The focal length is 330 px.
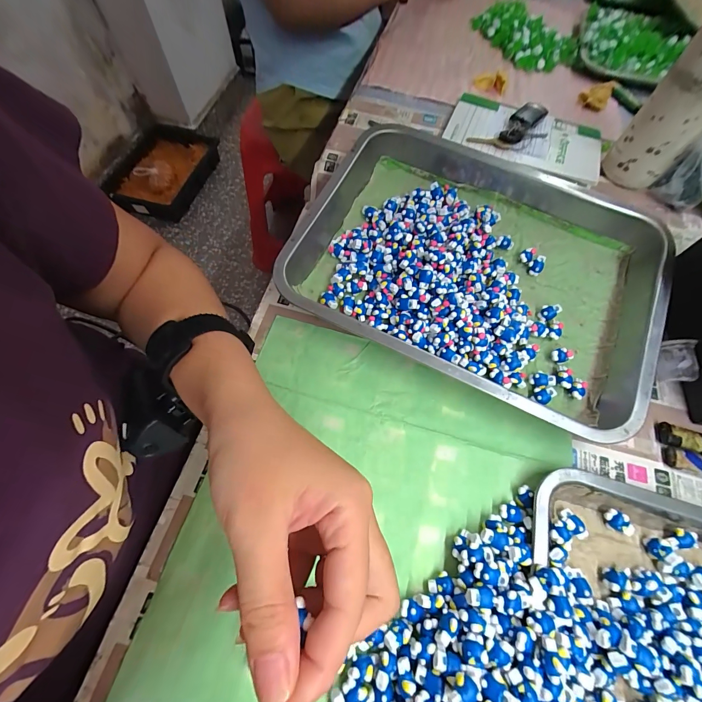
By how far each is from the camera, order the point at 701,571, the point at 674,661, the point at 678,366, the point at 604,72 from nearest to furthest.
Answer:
the point at 674,661
the point at 701,571
the point at 678,366
the point at 604,72

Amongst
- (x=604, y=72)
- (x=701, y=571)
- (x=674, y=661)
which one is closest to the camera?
(x=674, y=661)

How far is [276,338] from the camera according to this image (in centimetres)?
33.3

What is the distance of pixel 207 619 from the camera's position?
0.770 feet

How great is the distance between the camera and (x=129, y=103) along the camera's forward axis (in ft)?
4.81

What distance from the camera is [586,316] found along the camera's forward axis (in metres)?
0.35

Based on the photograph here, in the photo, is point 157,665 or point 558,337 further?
point 558,337

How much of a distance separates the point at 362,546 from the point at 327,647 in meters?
0.04

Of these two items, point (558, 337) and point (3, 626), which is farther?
point (558, 337)

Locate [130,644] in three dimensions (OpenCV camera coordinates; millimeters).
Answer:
(-149, 199, 226)

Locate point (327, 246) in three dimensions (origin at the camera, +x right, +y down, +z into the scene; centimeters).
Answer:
(-2.7, -12.0, 38.3)

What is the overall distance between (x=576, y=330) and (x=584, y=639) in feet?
0.85

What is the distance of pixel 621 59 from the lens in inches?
21.02

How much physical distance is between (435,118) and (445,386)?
1.426 feet

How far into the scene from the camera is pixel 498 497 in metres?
0.28

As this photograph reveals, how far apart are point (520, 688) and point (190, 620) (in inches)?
8.59

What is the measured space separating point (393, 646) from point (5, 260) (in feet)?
1.02

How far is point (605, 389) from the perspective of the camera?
1.044 feet

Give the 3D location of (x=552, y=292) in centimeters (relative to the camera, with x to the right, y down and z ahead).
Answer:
(21.9, -6.4, 36.4)

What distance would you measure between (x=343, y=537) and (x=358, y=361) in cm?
20.4

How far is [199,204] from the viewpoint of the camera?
1599 millimetres

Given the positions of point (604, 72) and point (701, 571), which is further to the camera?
point (604, 72)

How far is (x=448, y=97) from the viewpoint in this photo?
0.53 metres
